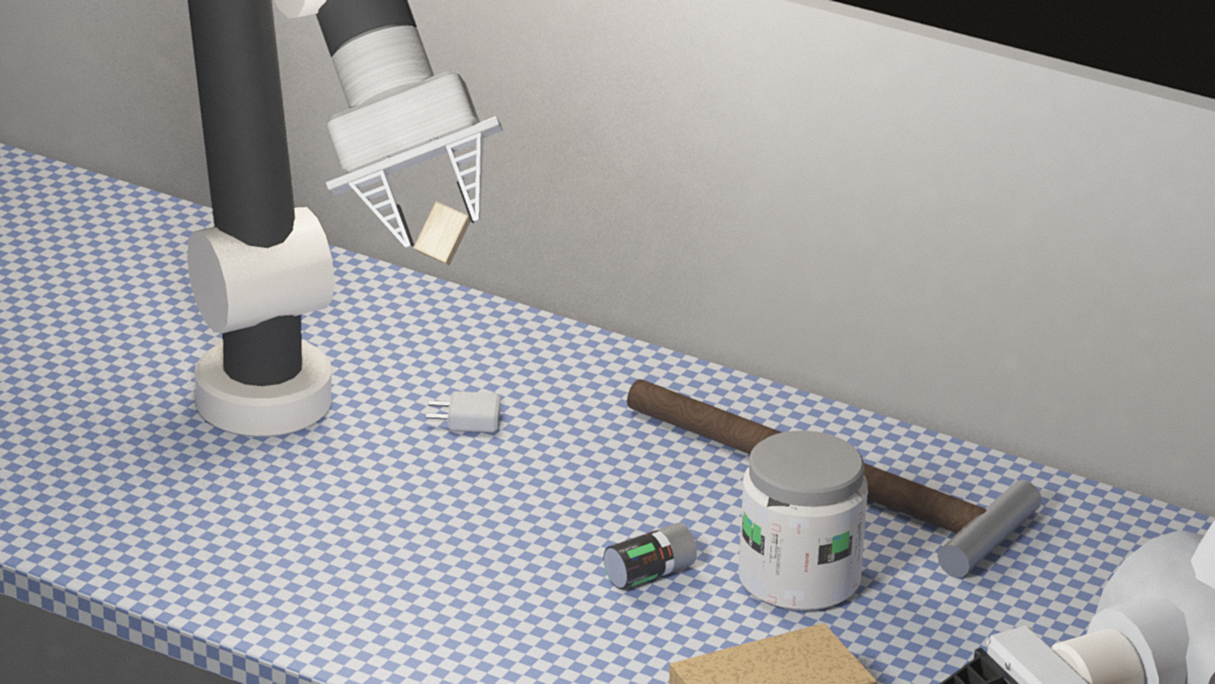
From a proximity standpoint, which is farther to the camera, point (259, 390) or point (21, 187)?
point (21, 187)

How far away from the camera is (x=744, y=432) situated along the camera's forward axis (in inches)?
108.80

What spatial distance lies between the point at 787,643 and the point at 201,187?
1123 mm

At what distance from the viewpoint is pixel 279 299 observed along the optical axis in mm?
2734

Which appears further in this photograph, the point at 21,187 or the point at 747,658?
the point at 21,187

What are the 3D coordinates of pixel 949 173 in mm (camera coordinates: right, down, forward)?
(283, -140, 2981)

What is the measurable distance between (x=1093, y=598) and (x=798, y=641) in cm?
26.3

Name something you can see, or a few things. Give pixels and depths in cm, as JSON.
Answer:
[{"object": "plug", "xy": [469, 411], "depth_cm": 278.6}, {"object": "jar", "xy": [803, 521], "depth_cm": 255.0}]

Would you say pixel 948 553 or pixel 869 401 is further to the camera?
pixel 869 401

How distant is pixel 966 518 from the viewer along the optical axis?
266.9 cm

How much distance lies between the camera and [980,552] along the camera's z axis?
103.83 inches

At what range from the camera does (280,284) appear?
272.9 cm

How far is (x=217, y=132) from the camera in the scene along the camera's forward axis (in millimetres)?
2698

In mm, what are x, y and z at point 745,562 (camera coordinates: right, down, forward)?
(100, 159, 2601)

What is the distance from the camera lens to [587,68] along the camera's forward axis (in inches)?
122.89

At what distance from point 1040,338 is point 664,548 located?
0.533 m

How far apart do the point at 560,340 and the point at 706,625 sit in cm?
41.3

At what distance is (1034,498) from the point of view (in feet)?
8.845
